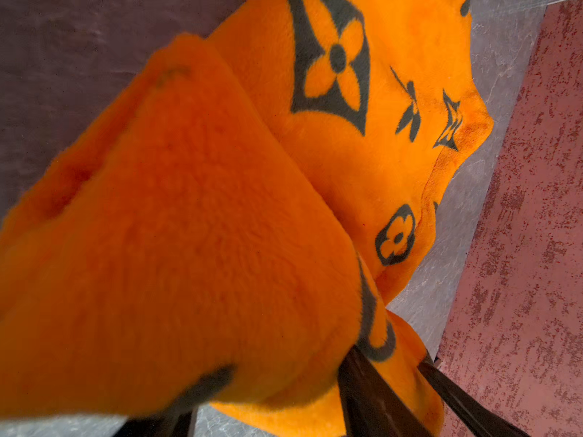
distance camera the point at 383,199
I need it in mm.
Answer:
176 mm.
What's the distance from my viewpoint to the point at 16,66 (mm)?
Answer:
70 mm.
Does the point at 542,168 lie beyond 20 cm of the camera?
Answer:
Yes.
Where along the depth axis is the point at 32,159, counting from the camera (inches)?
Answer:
3.1 in.
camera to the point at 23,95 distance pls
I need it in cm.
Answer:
7.3 cm.
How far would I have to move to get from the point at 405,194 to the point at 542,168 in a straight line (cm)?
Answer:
47.1 cm.
